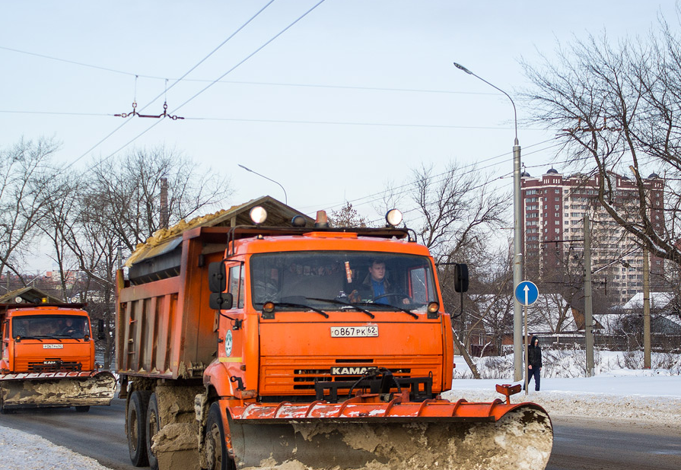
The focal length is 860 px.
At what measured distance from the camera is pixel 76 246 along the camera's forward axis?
49.8m

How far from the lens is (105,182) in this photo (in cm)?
4628

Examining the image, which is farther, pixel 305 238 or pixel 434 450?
pixel 305 238

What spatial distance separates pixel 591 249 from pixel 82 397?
21933mm

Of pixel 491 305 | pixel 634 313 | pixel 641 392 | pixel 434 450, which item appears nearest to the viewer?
pixel 434 450

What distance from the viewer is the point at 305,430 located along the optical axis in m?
7.22

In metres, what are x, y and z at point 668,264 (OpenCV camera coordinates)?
(14.58, 1.32, 38.83)

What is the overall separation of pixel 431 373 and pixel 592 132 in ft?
75.8

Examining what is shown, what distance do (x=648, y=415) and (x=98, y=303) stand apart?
44.0 metres

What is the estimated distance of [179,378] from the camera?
967 cm

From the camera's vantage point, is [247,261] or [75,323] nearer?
[247,261]

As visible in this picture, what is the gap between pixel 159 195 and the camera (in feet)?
150

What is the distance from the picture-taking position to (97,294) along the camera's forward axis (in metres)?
61.4

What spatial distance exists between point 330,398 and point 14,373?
1726 centimetres

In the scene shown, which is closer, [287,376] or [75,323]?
[287,376]

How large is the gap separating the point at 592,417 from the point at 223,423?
1299cm

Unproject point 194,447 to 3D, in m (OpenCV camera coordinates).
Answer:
(-1.72, 2.51, 10.06)

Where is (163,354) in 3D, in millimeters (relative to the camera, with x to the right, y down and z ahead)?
(-2160, 1466, 10449)

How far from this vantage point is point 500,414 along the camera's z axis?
694 centimetres

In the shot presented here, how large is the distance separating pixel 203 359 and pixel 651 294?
5980cm

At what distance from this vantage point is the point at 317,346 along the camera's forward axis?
7.68 m

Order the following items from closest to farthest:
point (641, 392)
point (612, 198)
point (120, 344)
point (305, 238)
point (305, 238)
point (120, 344)
point (641, 392)
point (612, 198)

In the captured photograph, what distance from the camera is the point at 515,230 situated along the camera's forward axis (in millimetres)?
23993
